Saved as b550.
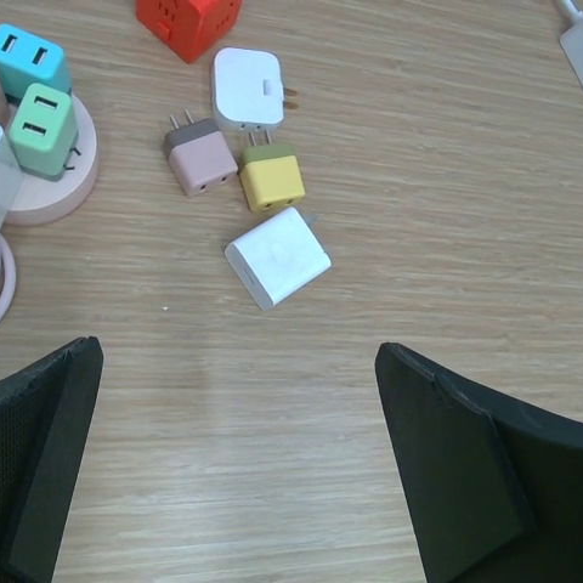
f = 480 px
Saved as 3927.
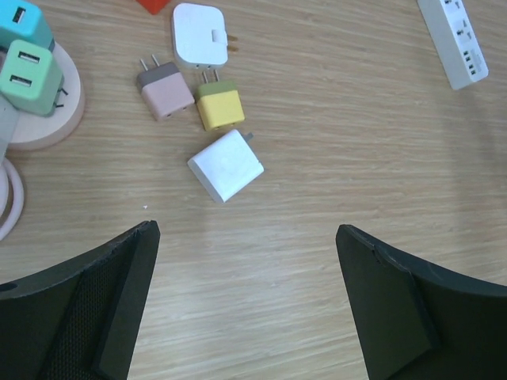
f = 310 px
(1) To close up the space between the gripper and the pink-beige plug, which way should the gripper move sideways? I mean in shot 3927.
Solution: left
